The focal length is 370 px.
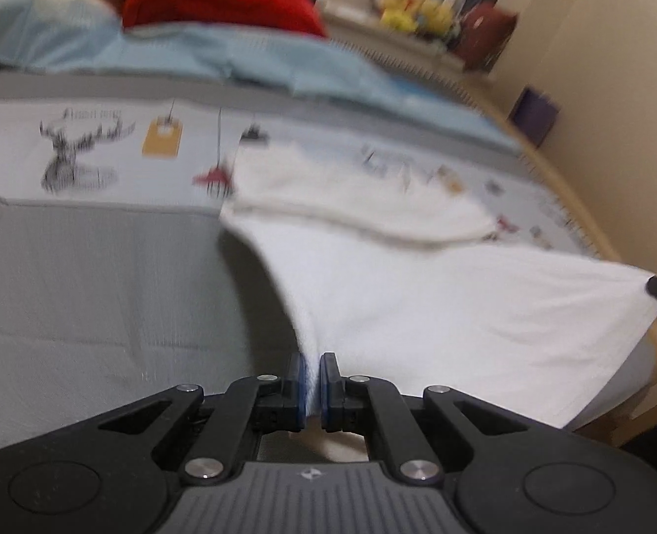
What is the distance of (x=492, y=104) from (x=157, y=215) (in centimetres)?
171.5

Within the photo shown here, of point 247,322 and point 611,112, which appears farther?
point 611,112

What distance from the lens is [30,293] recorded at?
301mm

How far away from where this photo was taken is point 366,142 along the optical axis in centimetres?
78.4

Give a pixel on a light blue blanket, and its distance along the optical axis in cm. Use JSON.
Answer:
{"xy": [205, 56], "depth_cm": 75.8}

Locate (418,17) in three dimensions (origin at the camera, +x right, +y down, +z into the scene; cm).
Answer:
(42.1, -113.4, 136.2)

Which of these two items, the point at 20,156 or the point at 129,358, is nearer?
the point at 129,358

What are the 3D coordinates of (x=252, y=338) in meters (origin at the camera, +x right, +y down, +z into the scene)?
(-0.079, 0.075, 0.372)

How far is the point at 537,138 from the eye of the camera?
4.881 feet

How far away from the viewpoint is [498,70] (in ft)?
4.905

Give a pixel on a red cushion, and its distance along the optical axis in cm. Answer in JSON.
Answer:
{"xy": [220, 1], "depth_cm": 70.3}

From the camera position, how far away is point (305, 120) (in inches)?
29.89

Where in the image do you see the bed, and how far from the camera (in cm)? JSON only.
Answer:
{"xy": [76, 278], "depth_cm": 33.7}

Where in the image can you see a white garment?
(422,307)

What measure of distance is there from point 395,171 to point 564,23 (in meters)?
1.538

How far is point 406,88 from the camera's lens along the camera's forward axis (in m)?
1.180

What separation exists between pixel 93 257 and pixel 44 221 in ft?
0.333

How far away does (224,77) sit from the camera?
30.69 inches

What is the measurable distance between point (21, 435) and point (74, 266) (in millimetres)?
201

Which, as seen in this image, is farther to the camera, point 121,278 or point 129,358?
point 121,278

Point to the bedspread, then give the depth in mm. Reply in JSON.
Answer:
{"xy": [92, 150], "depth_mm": 474}

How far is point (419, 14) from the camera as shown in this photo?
135.1 centimetres
